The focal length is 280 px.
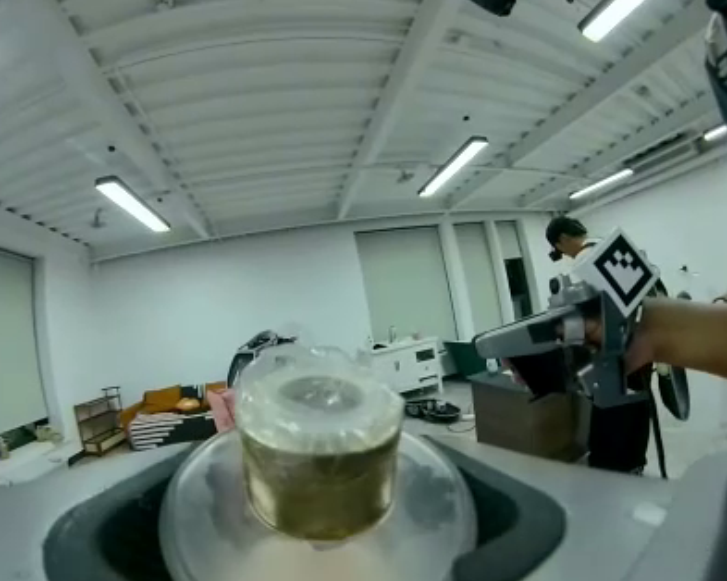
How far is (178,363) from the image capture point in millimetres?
3317

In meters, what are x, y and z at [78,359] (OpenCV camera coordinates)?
(-3.676, 0.862, 2.435)

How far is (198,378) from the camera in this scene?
3.374 meters

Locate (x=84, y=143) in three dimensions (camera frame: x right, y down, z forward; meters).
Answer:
(-2.080, -1.211, 1.379)

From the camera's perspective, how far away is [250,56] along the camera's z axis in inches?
53.47

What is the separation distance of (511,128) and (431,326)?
3.093m

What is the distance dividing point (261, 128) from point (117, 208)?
201.1 cm

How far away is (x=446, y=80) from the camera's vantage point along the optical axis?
196.4cm

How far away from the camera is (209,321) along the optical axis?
355.0cm

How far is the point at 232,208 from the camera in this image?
3.317 metres

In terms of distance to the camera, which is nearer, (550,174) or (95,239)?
(95,239)

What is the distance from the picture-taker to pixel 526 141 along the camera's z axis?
3.011 meters

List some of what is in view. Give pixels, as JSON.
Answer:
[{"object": "clear plastic container", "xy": [320, 526]}]

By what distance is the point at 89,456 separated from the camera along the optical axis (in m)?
2.087

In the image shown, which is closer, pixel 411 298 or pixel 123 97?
pixel 123 97

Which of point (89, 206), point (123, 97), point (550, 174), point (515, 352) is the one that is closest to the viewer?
point (515, 352)

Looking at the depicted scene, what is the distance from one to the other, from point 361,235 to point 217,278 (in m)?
2.360

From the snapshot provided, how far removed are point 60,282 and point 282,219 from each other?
3201mm
